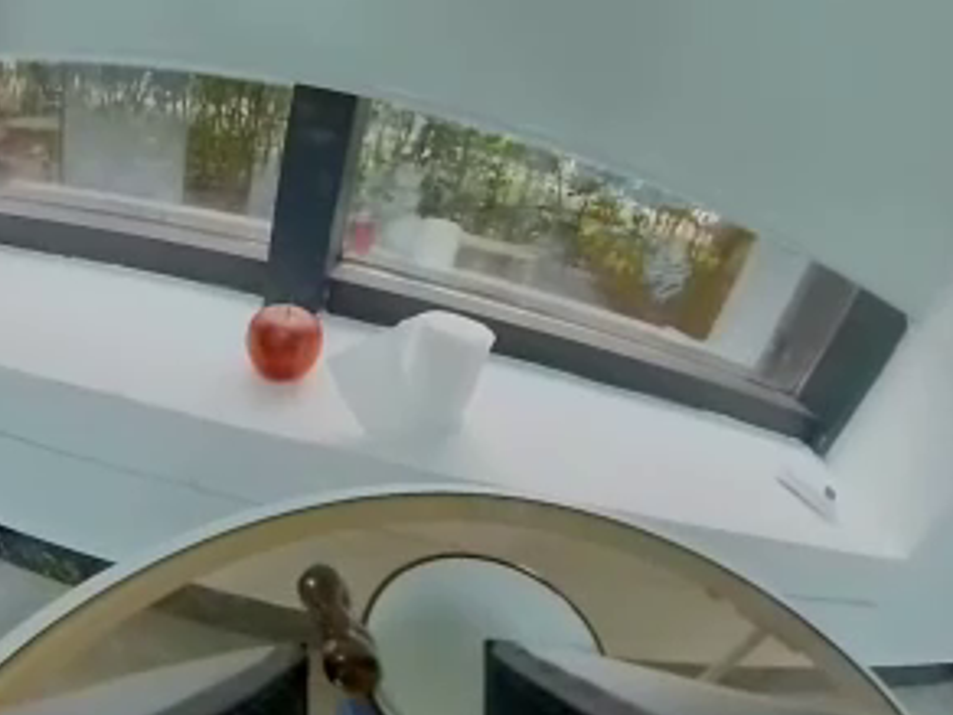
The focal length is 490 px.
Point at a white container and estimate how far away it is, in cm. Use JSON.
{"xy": [438, 370], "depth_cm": 48.6}
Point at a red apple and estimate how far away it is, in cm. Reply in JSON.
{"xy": [285, 344], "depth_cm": 48.4}
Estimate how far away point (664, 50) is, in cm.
40.2
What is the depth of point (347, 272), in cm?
69.0
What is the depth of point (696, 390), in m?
0.720
